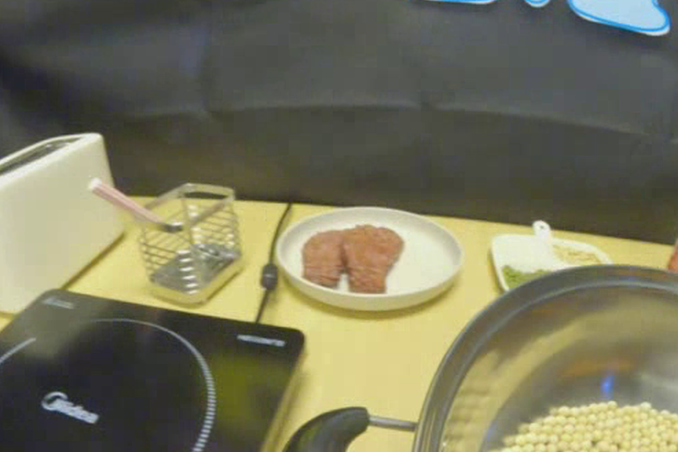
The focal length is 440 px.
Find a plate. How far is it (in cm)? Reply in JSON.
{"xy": [431, 260], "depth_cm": 56.0}
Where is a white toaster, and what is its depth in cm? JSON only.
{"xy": [28, 226], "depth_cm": 41.0}
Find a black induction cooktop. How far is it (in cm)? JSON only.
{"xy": [101, 422], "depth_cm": 25.2}
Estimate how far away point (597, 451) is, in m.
0.21
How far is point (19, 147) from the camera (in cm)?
67.9
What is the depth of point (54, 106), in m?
0.62
